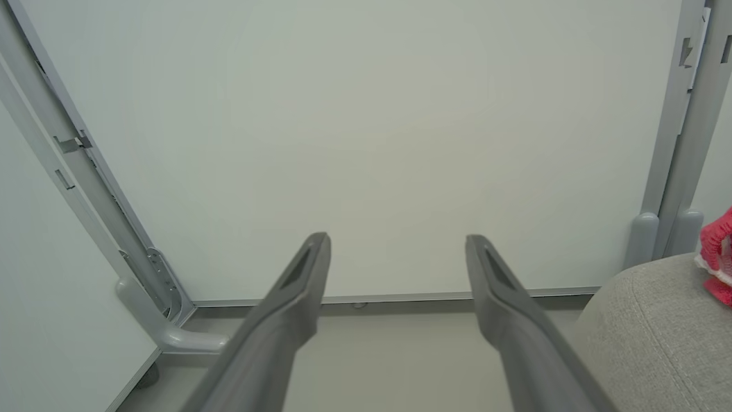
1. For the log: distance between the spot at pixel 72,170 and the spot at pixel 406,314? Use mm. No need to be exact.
702
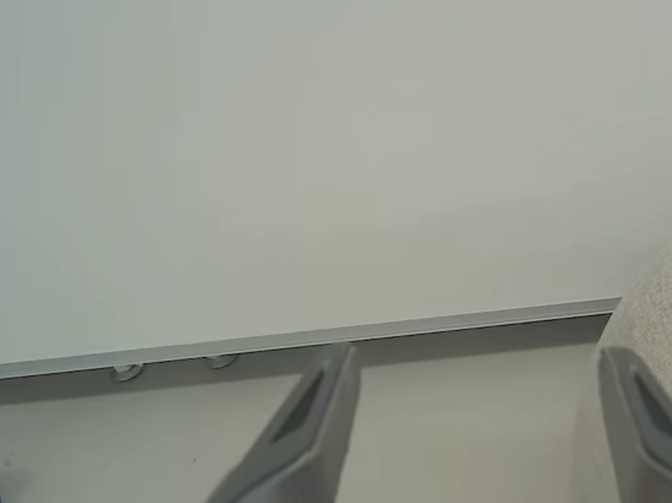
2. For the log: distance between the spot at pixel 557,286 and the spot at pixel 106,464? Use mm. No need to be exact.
509
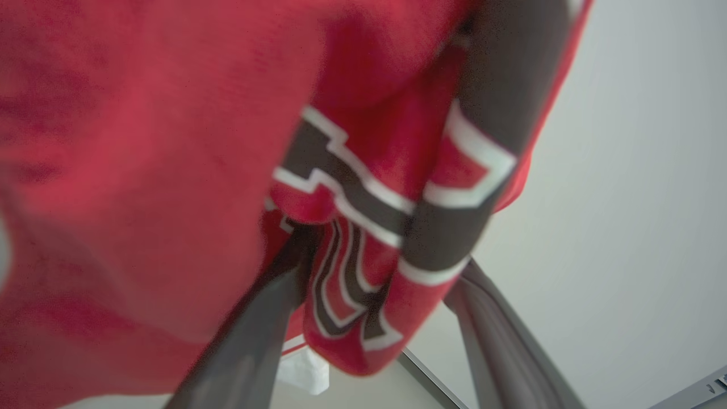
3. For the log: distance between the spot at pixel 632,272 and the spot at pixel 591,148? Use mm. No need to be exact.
212
